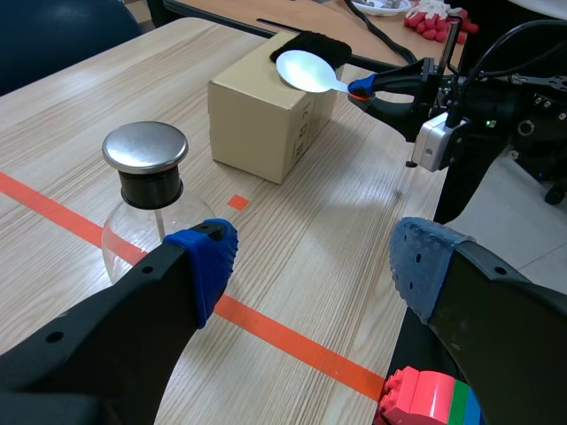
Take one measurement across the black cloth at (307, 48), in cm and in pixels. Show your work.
True size: about 8.4 cm
Endpoints: (284, 46), (351, 53)
Size in pixels = sqrt((351 - 284)^2 + (53 - 46)^2) = 67 px
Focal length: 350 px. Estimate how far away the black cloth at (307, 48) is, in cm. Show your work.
Distance = focal length * true size / size in pixels = 350 * 8.4 / 67 = 43.9 cm
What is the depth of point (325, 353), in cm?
29.1
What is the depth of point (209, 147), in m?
0.453
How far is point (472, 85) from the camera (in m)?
0.336
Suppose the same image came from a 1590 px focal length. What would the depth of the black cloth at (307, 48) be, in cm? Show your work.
Distance = focal length * true size / size in pixels = 1590 * 8.4 / 67 = 199.3 cm
